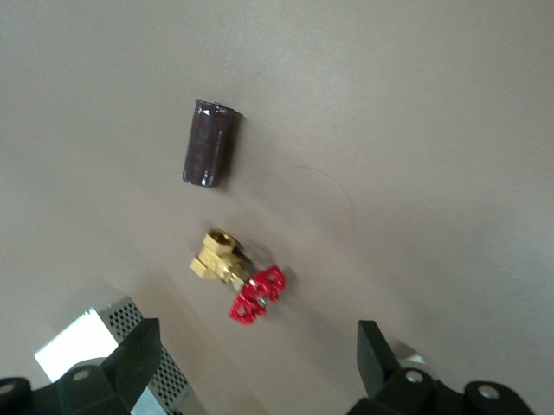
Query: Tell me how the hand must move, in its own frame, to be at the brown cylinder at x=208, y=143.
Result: Shift 0.042 metres left, 0.105 metres up and 0.091 metres forward.
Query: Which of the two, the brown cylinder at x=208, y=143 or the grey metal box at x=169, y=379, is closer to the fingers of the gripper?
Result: The brown cylinder, it's closer.
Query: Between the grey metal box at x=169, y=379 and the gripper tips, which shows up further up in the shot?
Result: In the shot, the gripper tips appear further up.
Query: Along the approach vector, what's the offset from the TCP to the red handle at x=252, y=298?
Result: Roughly 0.070 metres.
